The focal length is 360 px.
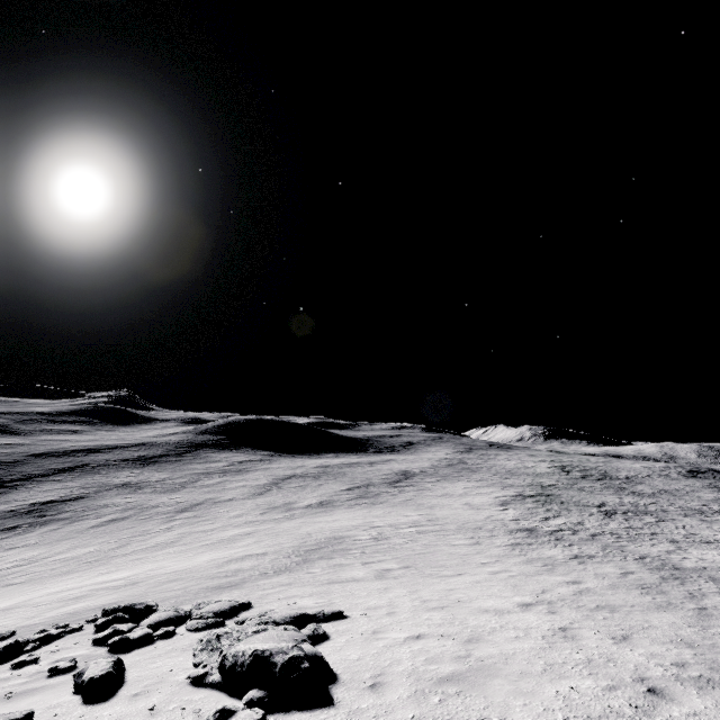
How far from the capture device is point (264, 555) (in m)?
20.9

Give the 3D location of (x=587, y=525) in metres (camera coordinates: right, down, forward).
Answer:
(16.47, 12.00, 26.03)

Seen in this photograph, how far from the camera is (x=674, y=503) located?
39.2 metres

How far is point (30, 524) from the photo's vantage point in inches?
1617

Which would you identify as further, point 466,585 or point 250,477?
point 250,477

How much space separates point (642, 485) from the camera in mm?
50688

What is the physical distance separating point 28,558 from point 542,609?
3948 centimetres

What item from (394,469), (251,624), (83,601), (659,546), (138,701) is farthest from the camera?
(394,469)

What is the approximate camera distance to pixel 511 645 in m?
7.18

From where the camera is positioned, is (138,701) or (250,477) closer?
(138,701)

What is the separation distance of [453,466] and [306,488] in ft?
103

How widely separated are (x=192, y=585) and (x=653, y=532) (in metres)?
28.1

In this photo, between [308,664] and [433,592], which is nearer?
[308,664]

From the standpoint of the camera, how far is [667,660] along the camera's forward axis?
6285mm

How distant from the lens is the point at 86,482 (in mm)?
58906

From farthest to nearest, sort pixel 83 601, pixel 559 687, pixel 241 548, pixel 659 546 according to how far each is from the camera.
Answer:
pixel 241 548 > pixel 659 546 > pixel 83 601 > pixel 559 687

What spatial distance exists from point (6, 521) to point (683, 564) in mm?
63218

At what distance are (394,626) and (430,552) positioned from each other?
1043 centimetres

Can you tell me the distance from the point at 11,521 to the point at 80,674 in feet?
172

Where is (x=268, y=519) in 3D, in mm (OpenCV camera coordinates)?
(-8500, 14758, 33375)

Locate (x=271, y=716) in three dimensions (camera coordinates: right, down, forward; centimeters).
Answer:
(-129, 518, 524)

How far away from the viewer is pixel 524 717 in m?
4.80

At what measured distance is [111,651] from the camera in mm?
8805
